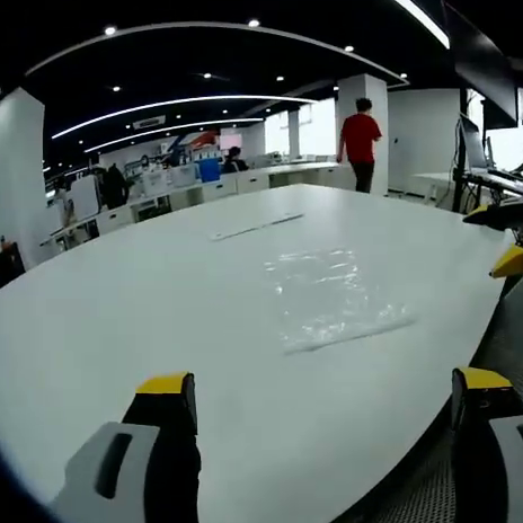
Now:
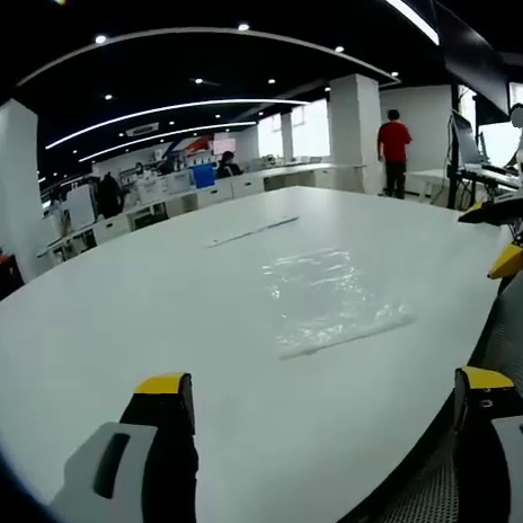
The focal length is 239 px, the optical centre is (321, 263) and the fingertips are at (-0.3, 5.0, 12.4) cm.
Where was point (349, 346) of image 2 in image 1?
[351, 345]
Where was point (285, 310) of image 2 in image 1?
[288, 307]
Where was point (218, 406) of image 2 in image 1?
[219, 401]
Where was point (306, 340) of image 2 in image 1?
[308, 337]
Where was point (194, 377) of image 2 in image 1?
[196, 375]
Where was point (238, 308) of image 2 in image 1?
[238, 305]
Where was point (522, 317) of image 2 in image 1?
out of view
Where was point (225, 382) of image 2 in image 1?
[224, 380]
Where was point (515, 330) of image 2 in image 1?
[517, 333]
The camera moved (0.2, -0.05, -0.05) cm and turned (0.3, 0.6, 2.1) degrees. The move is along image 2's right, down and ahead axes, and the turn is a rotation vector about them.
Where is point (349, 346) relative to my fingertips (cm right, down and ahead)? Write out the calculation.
Same point in image 1: (351, 345)
Lens distortion: small
Without the rotation = (351, 345) rotated by (-0.3, -0.6, -2.1) degrees = (352, 345)
Shift in x = 352 - 349 = 3 px, too small to triangulate
Depth by eye ≈ 25.6 cm
Right of the camera ≈ 3.2 cm
Down from the camera ≈ 9.4 cm
Offset = (right, down, depth) - fingertips = (3.2, 9.4, 25.6) - (-0.3, 5.0, 12.4) = (3.5, 4.4, 13.2) cm
Would the fingertips close on that exact spot? no
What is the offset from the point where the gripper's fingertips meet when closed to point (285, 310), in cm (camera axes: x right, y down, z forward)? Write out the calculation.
Same point in image 1: (288, 307)
Lens distortion: small
Without the rotation = (288, 307) rotated by (-0.3, -0.6, -2.1) degrees = (287, 310)
Shift in x = 287 - 285 = 2 px, too small to triangulate
Depth by eye ≈ 32.5 cm
Right of the camera ≈ -4.9 cm
Down from the camera ≈ 6.6 cm
Offset = (right, down, depth) - fingertips = (-4.9, 6.6, 32.5) - (-0.3, 5.0, 12.4) = (-4.6, 1.6, 20.1) cm
Would the fingertips close on that exact spot? no
